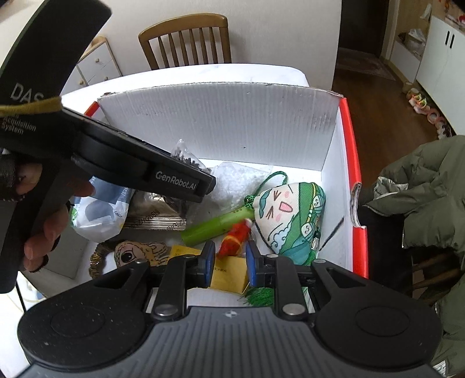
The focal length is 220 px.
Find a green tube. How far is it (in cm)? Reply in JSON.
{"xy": [220, 225], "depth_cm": 20.7}
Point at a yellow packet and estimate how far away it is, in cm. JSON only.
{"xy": [230, 269], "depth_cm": 16.9}
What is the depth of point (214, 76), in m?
0.392
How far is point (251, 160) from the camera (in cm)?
25.6
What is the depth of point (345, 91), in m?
1.502
